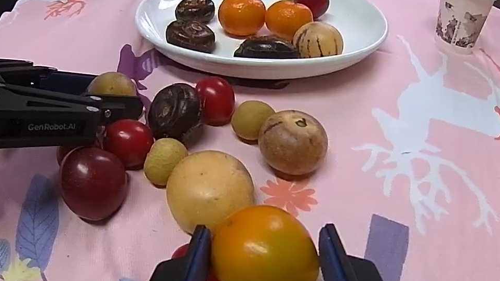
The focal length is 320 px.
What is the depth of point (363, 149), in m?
0.209
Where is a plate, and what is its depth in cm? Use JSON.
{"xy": [362, 25], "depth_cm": 31.4}
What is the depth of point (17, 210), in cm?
15.9
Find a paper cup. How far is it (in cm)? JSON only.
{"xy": [466, 4], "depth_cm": 27.5}
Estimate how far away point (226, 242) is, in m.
0.111
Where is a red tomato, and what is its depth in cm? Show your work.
Pixel: (215, 91)
Opposite edges: (211, 76), (223, 124)
Span in pixels = sqrt((223 - 211)^2 + (124 - 76)^2) = 49 px
Real span ≈ 3.4 cm
Depth = focal length * real span / span in pixels = 320 * 3.4 / 49 = 22.2 cm
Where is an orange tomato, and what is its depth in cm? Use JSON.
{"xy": [264, 255], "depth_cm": 10.5}
